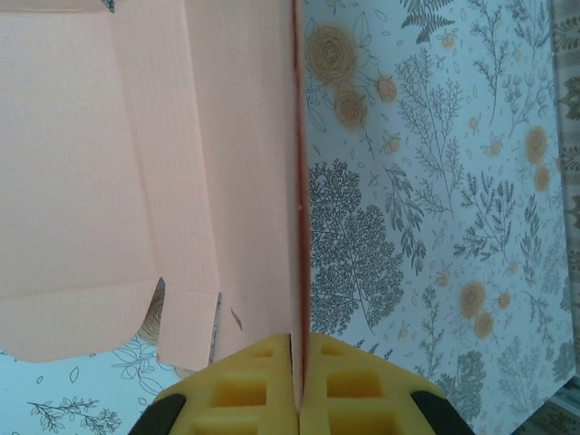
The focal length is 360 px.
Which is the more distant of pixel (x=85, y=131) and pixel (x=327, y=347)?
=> Pixel (x=85, y=131)
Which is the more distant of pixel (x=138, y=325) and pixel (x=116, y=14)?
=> Pixel (x=138, y=325)
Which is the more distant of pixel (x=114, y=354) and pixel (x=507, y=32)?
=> Pixel (x=507, y=32)
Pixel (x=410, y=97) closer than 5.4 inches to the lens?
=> No
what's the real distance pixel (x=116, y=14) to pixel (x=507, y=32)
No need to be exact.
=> 14 inches
